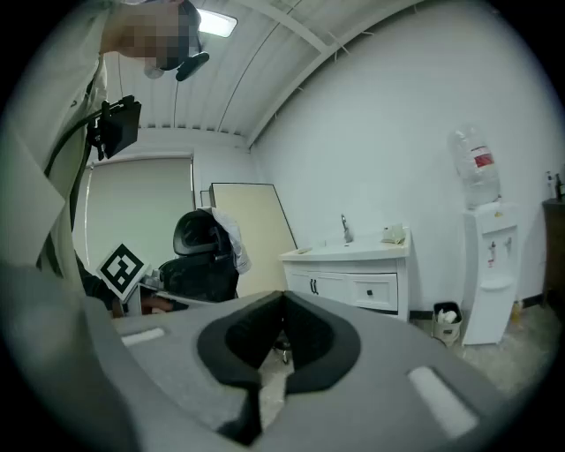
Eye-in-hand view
Which one is more distant from the lens: point <240, 169> or point <344, 138>? Use a full sentence.
Answer:
Between point <240, 169> and point <344, 138>, the object deeper in the scene is point <240, 169>.
What's the range from the camera to point <210, 298> (cm)? Use a full sentence.
Answer:
Along the camera's viewing axis, point <210, 298> is 58.4 centimetres out.
I'm trying to figure out if point <302, 273> or point <187, 266> is closer to the camera. Which? Use a full sentence.
Answer:
Of point <302, 273> and point <187, 266>, the lower depth value goes to point <187, 266>.
So how far away from us is point <262, 179> in this picture (cm)? Use a full sentence.
Answer:
Point <262, 179> is at a depth of 214.6 centimetres.
is the camera less than 60 centimetres away from point <298, 259>
Reply YES or NO.
Answer:
NO
